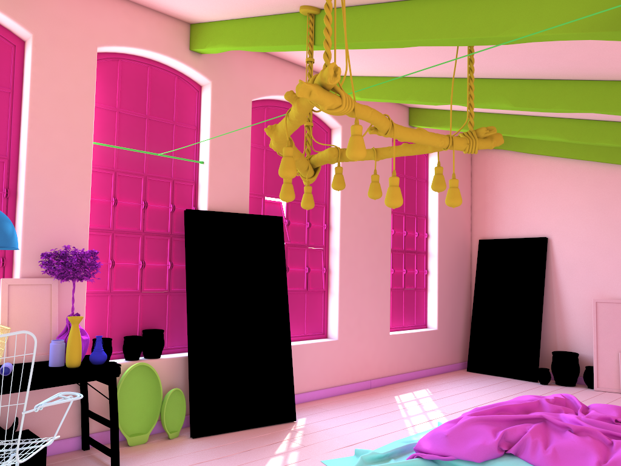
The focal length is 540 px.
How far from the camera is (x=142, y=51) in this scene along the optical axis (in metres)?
5.28

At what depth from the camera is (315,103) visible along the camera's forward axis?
2.62m

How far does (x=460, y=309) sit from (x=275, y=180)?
431 cm

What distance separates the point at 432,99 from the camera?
5769mm

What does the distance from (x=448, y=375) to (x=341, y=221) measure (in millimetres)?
3235

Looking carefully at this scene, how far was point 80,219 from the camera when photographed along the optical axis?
4.75m

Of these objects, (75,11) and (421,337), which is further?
(421,337)

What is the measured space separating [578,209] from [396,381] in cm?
380

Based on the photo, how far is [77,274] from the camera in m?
4.26

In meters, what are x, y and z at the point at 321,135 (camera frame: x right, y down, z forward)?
(0.14, -1.39, 7.20)

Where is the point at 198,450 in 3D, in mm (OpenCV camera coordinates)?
(-984, 1847, 4703)

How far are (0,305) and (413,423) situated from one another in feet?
13.4

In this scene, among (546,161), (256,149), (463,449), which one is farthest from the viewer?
(546,161)

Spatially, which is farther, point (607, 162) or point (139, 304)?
point (607, 162)

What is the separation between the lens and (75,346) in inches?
161

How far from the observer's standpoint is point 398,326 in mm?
8237

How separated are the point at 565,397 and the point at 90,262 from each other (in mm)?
4493

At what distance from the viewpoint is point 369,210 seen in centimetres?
750

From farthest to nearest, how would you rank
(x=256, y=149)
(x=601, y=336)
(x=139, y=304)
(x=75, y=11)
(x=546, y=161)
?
(x=546, y=161), (x=601, y=336), (x=256, y=149), (x=139, y=304), (x=75, y=11)

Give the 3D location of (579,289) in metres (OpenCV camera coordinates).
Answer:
(4.04, 0.75, 8.08)

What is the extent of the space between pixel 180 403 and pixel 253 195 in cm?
248

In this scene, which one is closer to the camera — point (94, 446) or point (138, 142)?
point (94, 446)

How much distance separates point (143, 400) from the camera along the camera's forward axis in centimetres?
504
